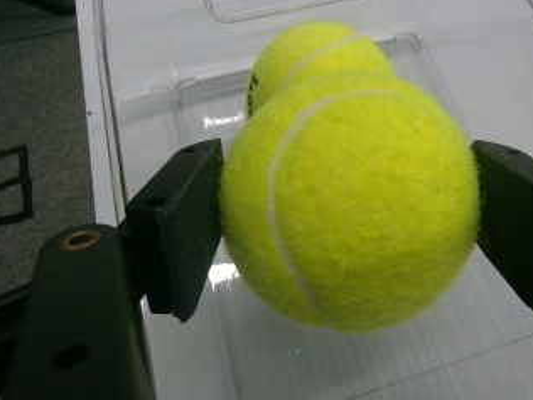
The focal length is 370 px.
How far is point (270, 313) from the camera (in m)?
0.161
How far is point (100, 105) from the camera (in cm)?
20.3
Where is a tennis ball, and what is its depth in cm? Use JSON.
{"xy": [349, 186], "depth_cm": 8.0}
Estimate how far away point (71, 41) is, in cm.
103.5
